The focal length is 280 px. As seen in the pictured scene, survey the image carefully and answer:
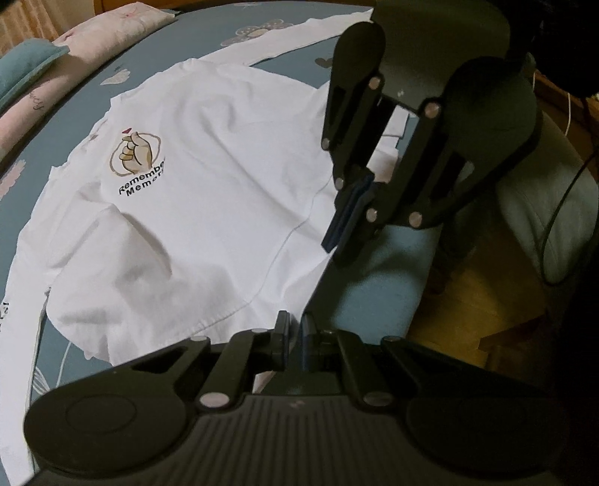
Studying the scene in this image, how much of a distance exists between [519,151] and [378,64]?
3.31 inches

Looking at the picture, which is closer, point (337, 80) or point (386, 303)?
point (337, 80)

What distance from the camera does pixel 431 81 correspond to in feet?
0.305

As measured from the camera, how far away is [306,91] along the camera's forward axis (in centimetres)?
32.7

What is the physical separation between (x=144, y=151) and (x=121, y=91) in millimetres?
306

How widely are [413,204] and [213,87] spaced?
381mm

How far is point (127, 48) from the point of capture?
60.9 centimetres

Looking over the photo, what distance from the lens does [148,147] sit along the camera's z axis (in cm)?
31.2

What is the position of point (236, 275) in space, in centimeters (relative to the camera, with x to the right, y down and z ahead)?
(-4.9, 1.8, 22.2)

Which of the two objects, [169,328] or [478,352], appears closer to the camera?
[169,328]

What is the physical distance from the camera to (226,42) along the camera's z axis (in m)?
0.467

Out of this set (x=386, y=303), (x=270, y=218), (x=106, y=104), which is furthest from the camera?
(x=106, y=104)

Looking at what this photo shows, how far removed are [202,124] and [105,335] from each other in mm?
272

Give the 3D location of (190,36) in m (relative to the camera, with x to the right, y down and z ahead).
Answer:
(-0.285, -0.583, 0.539)

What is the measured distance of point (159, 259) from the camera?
0.220 m

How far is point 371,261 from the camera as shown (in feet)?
0.723

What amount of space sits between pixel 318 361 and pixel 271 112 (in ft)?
0.994

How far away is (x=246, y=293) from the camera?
21.5 centimetres

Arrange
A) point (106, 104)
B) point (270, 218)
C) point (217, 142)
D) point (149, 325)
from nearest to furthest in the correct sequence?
point (149, 325)
point (270, 218)
point (217, 142)
point (106, 104)

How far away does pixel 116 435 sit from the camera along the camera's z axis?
0.039m

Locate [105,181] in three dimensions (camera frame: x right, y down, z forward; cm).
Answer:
(-25.4, -9.5, 29.9)

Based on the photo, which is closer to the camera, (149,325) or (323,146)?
(323,146)

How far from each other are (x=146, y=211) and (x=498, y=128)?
303 mm
